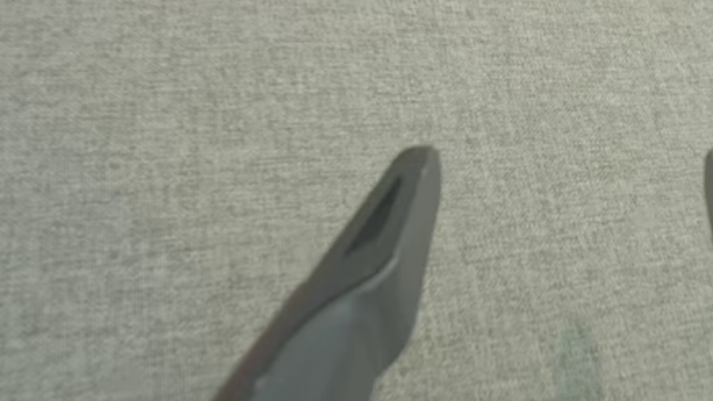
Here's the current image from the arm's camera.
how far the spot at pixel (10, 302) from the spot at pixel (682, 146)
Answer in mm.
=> 148
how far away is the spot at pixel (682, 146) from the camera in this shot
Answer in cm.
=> 16.1
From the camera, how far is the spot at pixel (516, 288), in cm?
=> 14.2
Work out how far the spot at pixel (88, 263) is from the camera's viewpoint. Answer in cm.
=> 13.9
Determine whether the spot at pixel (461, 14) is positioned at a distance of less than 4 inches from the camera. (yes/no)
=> no
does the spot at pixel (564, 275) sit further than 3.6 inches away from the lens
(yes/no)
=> yes
